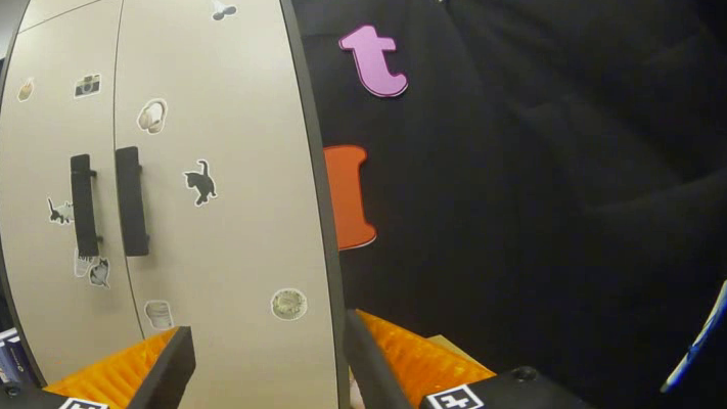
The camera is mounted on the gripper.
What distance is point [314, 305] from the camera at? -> 0.374 metres.
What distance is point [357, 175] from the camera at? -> 0.897 metres.
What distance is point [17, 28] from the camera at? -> 0.255 metres.
